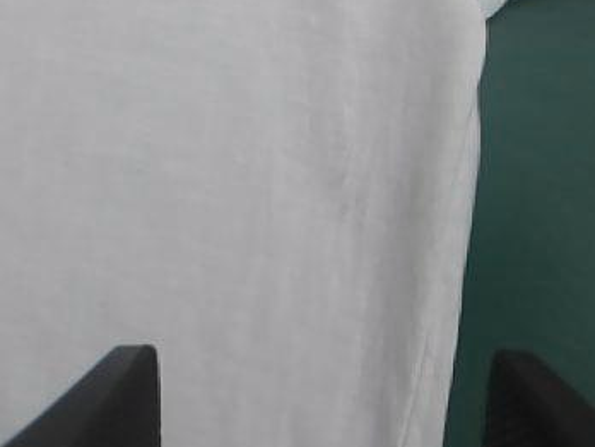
The camera is separated from the surface at (70, 112) by 271 millimeters.
From the look of it, the surface at (31, 365) is 270 millimeters from the camera.
In the real scene, the surface at (182, 216) and the surface at (31, 365) are separated by 67 millimeters, point to point.
